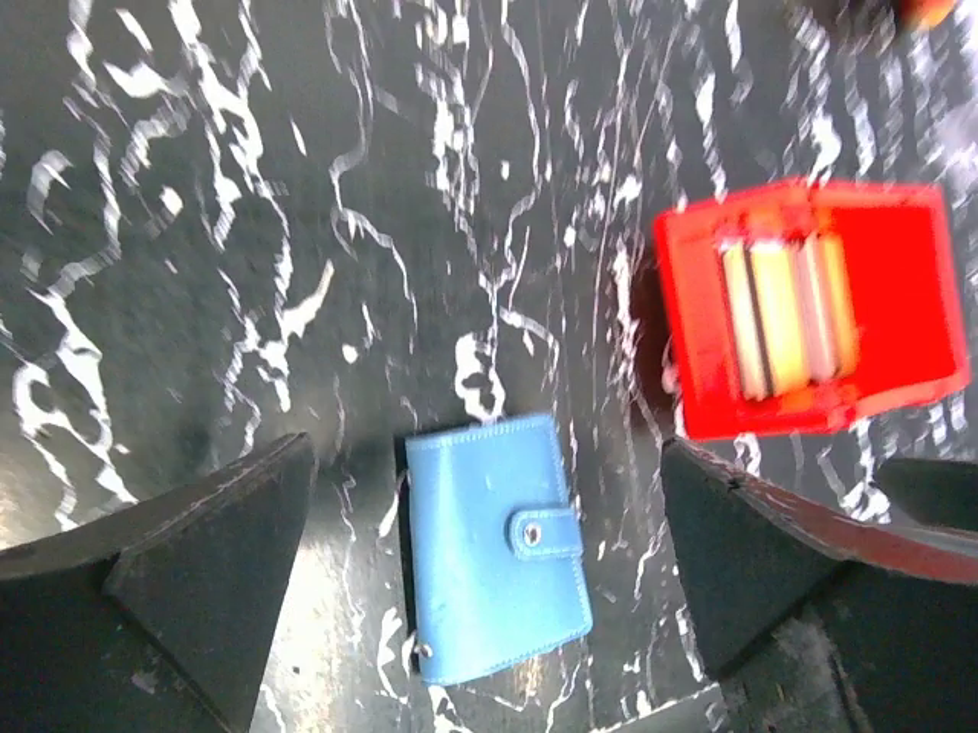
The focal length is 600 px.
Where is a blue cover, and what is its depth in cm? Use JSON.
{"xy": [500, 594], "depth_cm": 25.7}
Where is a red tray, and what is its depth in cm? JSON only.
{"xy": [891, 228], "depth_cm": 36.7}
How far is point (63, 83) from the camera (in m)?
0.22
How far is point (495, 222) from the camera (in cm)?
29.8
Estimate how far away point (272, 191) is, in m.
0.25
